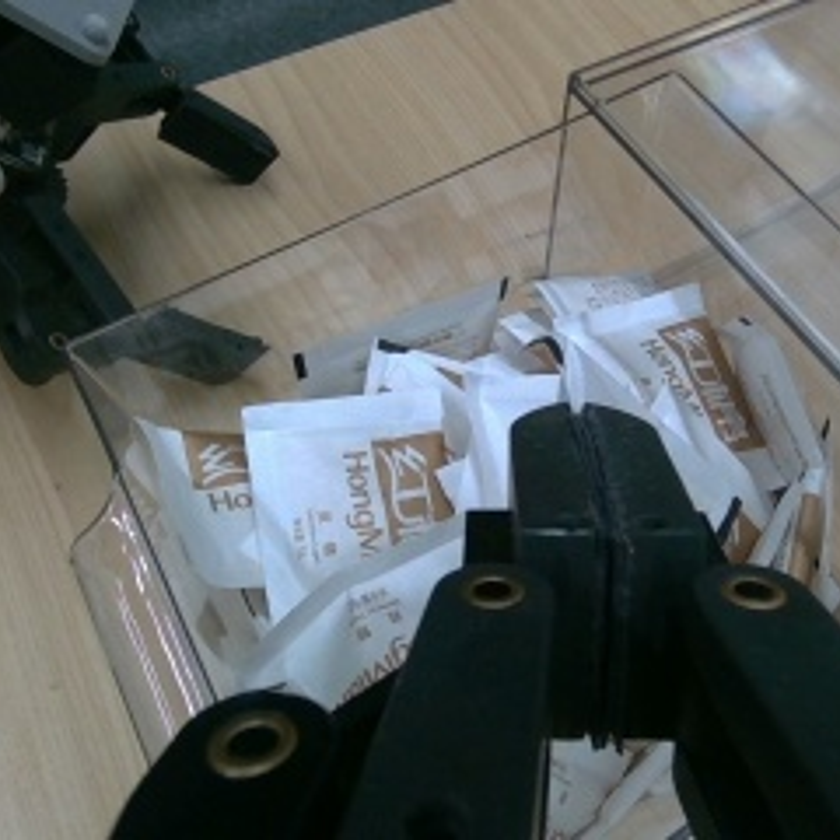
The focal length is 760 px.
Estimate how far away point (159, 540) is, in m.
0.149
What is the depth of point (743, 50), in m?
0.213
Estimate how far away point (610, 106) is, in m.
0.189
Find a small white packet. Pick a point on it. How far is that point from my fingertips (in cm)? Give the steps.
Where the fingertips would meet: at (569, 463), depth ~ 11.2 cm
Small white packet: at (348, 453), depth ~ 18.7 cm
Forward = object depth - fingertip depth = 18.7 - 11.2 = 7.5 cm
Right of the fingertips ~ -4.9 cm
Down from the fingertips ~ 0.2 cm
Total distance = sqrt(forward**2 + right**2 + down**2) = sqrt(7.5**2 + (-4.9)**2 + 0.2**2) = 9.0 cm
